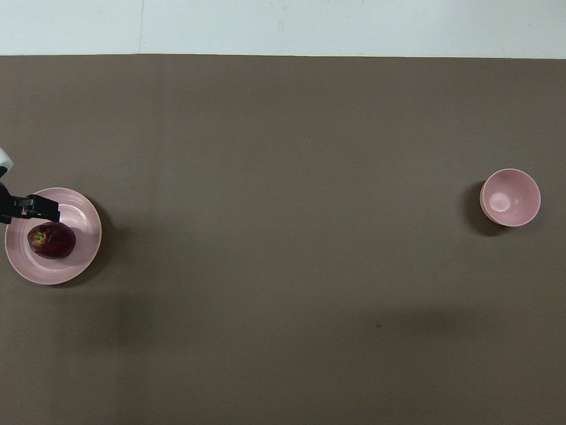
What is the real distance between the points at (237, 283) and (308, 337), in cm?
18.9
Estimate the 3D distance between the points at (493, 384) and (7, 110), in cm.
121.3
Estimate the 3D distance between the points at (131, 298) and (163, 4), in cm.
67.5
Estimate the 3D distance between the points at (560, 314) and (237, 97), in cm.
84.7
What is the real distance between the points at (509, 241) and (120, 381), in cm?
86.6
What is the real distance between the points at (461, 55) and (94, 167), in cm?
86.7
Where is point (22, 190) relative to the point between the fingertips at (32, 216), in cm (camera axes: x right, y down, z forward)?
-10.2, -5.5, 11.5
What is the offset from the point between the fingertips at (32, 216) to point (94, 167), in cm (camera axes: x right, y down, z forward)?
5.2, -10.7, 12.2
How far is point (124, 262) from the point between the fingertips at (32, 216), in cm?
18.7
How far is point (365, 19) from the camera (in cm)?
95.0
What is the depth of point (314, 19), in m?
0.950
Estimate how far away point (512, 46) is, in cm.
94.0
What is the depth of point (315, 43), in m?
0.940
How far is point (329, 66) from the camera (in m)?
0.930
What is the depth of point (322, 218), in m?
0.879
